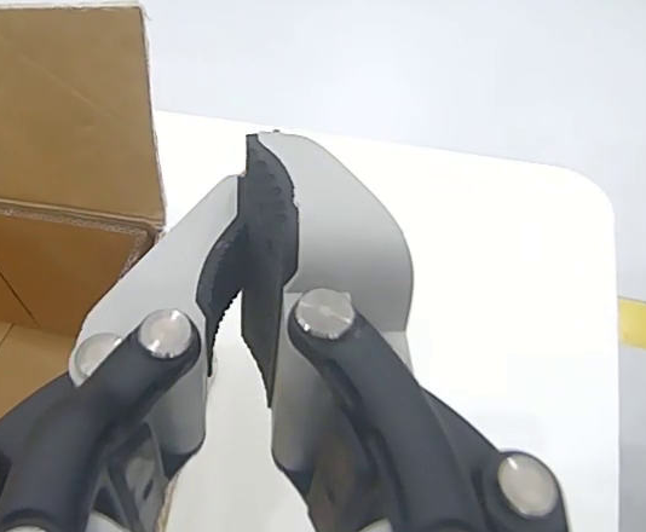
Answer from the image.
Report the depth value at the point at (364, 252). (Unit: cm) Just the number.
10.5
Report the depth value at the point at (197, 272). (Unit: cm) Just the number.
10.5
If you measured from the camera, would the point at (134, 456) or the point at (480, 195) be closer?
point at (134, 456)
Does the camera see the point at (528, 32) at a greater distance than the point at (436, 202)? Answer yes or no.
yes
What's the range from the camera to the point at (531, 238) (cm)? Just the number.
50.2
